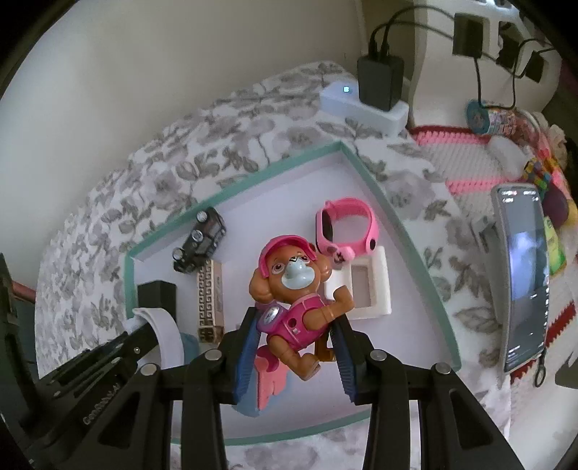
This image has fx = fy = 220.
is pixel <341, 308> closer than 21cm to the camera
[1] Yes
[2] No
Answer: 1
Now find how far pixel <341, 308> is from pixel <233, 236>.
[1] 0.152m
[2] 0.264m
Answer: 1
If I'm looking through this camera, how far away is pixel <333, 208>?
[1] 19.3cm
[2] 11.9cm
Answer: 1
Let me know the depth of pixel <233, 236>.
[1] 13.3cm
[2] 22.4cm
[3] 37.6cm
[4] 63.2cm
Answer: 2
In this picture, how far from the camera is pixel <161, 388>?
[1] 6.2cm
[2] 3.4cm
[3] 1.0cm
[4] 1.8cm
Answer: 1
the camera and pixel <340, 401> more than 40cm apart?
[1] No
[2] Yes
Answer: 1
